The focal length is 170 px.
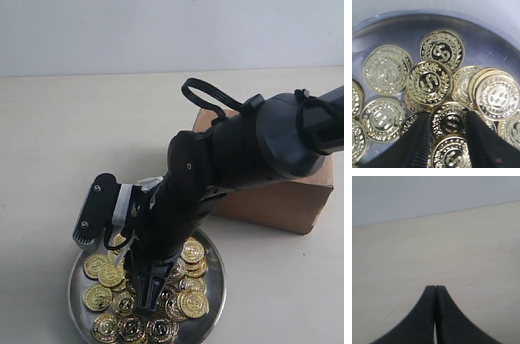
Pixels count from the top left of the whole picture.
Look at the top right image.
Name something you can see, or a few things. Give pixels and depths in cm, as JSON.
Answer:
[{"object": "shiny silver plate", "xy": [365, 28], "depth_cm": 12.7}, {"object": "gold coin", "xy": [451, 120], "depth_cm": 12.3}]

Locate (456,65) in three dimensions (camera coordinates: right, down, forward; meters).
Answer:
(0.015, -0.014, 0.126)

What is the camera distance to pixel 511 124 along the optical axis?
0.122m

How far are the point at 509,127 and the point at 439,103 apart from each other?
0.052m

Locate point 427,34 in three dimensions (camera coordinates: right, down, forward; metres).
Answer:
(-0.006, -0.037, 0.128)

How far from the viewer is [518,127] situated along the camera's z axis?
12.2 cm

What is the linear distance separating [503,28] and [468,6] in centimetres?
3.3

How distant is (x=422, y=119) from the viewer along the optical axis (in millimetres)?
105

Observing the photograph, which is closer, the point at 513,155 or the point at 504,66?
the point at 513,155

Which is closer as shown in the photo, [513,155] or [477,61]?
[513,155]

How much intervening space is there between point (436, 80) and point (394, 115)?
0.040 meters

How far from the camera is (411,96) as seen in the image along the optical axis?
126 millimetres

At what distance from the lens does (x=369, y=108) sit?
132mm

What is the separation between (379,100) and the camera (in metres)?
0.131

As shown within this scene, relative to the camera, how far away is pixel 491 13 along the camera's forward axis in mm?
133

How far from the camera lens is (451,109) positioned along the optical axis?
12.3 cm

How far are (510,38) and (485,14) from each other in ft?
0.091
